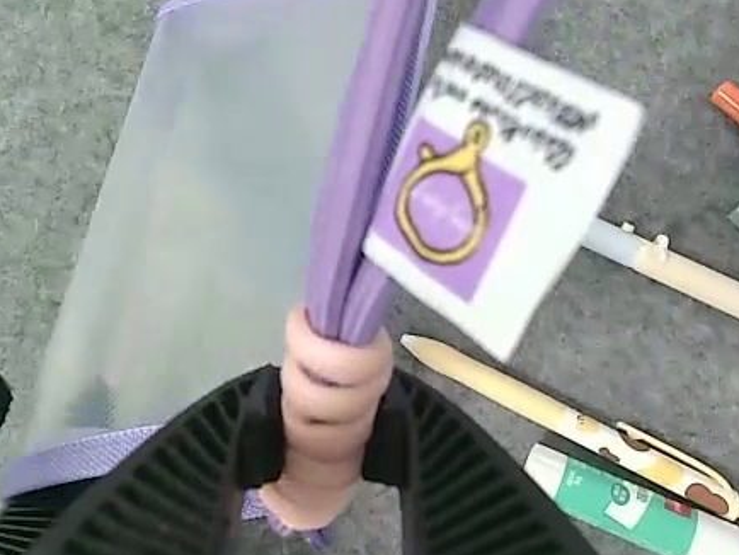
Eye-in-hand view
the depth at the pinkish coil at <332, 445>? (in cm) around 11.8 cm
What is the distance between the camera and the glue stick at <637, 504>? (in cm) around 26.9 cm
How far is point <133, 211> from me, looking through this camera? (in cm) around 33.9 cm
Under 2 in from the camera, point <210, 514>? no
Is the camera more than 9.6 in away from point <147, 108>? yes
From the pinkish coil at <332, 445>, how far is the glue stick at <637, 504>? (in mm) around 189 mm
